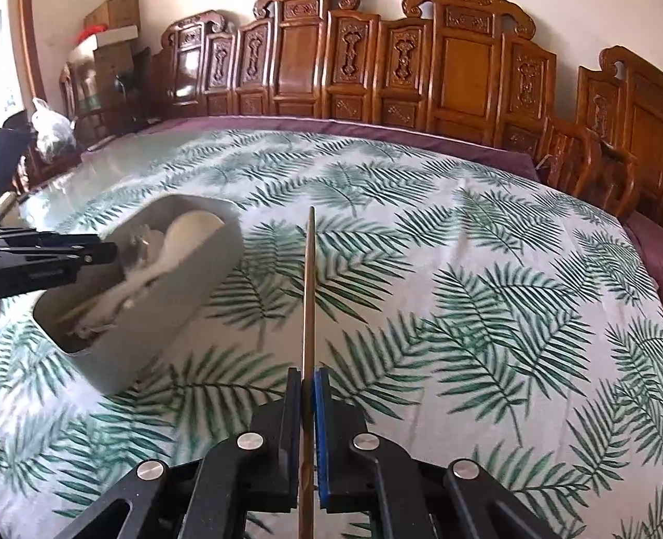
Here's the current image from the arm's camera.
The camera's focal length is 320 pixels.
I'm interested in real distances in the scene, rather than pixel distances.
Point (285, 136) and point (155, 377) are five hundred eighty-six millimetres apart.
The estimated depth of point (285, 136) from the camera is six hundred fifty-three millimetres.
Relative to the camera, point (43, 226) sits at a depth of four hundred sixteen millimetres.
